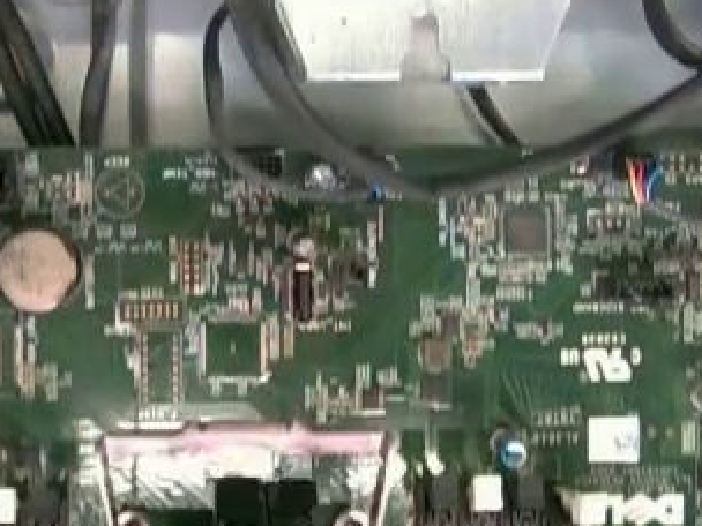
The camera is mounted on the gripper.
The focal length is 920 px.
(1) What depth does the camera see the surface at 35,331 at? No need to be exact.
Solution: Somewhere near 22 cm.
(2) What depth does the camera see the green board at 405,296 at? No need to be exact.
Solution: Somewhere near 24 cm.
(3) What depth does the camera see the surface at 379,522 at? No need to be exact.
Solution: Somewhere near 24 cm.
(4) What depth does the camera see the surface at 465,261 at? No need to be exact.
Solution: Somewhere near 24 cm.
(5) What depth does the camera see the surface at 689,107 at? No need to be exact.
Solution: Somewhere near 25 cm.
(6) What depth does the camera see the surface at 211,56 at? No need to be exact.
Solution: Somewhere near 18 cm.
